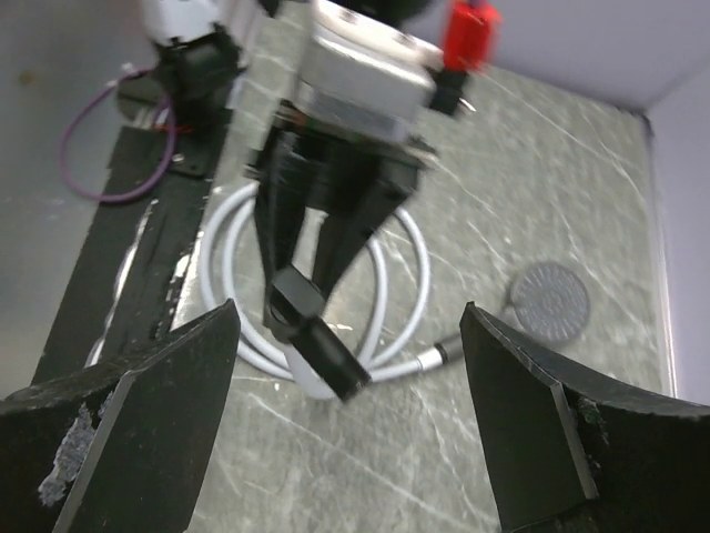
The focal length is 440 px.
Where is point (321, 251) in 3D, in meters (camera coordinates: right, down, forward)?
(-0.024, -0.007, 0.249)

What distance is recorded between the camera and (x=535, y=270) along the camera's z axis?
2.057 feet

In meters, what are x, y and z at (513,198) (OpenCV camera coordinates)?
(0.239, -0.105, 0.693)

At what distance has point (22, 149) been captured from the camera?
20.50 inches

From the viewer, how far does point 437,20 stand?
724 mm

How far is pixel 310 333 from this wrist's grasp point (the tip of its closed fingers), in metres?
0.068

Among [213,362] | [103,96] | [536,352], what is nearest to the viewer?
[536,352]

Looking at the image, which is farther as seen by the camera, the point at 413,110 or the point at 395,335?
the point at 395,335

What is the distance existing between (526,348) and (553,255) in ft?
2.068

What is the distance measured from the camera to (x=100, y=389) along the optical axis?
0.079 m

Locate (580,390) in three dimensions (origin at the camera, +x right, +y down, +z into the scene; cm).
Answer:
(4.0, 2.3, 7.9)

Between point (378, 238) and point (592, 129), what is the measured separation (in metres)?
0.484

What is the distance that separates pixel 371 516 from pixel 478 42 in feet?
1.683

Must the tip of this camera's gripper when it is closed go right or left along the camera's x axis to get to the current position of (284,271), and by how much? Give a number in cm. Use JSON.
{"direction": "left", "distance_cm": 3.0}

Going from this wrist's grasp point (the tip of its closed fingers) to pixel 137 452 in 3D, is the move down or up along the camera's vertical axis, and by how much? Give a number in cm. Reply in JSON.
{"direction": "down", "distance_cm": 1.9}

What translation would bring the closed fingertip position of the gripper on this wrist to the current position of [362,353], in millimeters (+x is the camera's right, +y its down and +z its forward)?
(4, 95, 403)

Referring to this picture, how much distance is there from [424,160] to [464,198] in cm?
47.5

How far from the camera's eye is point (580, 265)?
0.687m

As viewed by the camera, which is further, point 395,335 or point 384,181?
point 395,335

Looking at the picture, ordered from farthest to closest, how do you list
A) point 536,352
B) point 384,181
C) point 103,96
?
point 103,96, point 384,181, point 536,352

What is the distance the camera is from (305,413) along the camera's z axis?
0.516 m

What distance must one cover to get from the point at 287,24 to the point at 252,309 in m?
0.457

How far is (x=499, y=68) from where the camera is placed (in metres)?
0.775

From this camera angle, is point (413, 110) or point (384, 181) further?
point (384, 181)

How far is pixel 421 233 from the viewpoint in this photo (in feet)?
2.064

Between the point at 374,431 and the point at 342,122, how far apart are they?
0.458 m

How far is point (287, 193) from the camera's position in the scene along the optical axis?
20.5cm
